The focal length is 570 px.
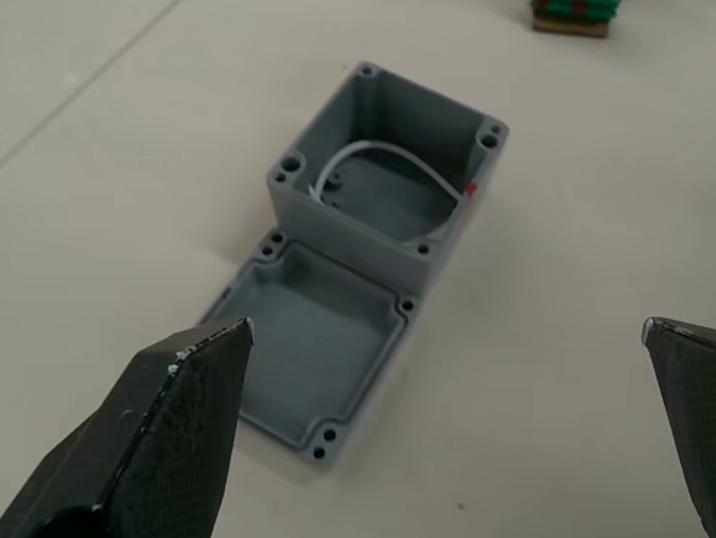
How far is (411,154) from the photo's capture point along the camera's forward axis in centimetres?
27.3

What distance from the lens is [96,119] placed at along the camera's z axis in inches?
11.35

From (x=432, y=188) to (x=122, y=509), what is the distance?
0.740 feet

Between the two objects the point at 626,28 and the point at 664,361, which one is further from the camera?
the point at 626,28

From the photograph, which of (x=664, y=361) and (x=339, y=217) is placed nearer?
(x=664, y=361)

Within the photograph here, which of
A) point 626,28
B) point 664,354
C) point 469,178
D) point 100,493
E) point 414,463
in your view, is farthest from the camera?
point 626,28

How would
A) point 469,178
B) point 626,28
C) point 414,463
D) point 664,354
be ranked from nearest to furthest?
point 664,354 → point 414,463 → point 469,178 → point 626,28

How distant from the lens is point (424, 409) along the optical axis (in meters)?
0.216

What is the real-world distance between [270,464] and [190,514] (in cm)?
13.9

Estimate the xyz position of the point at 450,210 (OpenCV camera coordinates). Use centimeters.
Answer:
(4.3, -2.7, 26.2)

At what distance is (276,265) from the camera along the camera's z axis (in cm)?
24.0

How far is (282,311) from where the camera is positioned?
0.234m

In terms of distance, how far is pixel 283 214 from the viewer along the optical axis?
0.235m

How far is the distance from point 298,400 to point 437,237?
81mm

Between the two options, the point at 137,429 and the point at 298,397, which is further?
the point at 298,397

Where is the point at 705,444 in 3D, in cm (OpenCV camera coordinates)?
(5.0, 2.5, 7.8)

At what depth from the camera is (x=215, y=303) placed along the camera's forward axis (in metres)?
0.235

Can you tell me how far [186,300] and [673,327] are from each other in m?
0.193

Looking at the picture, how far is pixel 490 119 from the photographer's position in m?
0.238

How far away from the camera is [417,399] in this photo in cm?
21.8

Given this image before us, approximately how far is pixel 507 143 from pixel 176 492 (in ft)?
0.814

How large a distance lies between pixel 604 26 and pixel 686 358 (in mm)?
295

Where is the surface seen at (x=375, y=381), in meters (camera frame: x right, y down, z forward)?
(0.007, 0.043, 0.218)
